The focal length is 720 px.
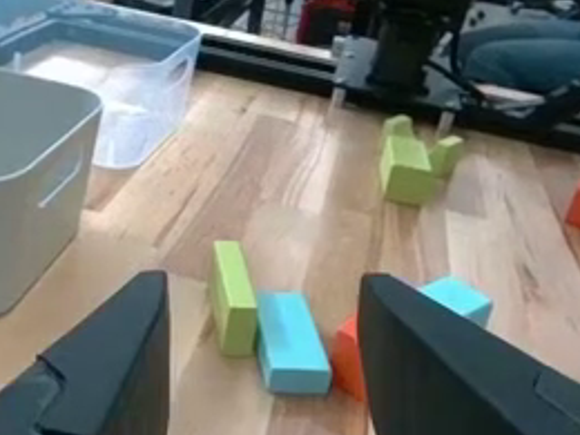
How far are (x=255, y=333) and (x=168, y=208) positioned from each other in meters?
0.14

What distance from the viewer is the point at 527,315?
0.45m

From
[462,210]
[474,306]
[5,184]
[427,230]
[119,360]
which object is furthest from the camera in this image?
[462,210]

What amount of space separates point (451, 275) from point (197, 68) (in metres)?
0.40

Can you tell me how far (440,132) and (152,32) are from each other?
0.31 m

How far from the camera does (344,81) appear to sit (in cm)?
73.9

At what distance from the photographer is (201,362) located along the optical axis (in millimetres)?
348

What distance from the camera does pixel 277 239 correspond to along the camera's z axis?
0.47 m

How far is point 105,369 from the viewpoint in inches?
2.91

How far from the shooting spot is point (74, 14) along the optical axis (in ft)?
2.45

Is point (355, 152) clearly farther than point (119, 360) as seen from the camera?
Yes

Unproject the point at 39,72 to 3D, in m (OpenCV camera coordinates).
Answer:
(-0.236, -0.136, 0.651)

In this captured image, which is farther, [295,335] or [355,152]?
[355,152]

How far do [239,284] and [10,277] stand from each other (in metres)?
0.11

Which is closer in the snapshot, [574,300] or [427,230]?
[574,300]

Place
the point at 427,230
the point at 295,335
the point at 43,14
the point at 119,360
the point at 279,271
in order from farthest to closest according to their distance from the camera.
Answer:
the point at 43,14
the point at 427,230
the point at 279,271
the point at 295,335
the point at 119,360

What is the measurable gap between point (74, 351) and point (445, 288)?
0.34m

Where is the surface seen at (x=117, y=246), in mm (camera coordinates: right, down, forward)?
(-104, 17, 423)

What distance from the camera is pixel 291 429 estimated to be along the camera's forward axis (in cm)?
32.2

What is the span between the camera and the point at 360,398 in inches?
13.73

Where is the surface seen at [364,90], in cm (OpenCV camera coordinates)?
(7.3, -12.9, 73.5)

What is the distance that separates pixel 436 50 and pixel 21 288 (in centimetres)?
50.4

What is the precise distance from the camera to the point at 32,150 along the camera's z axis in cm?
43.3
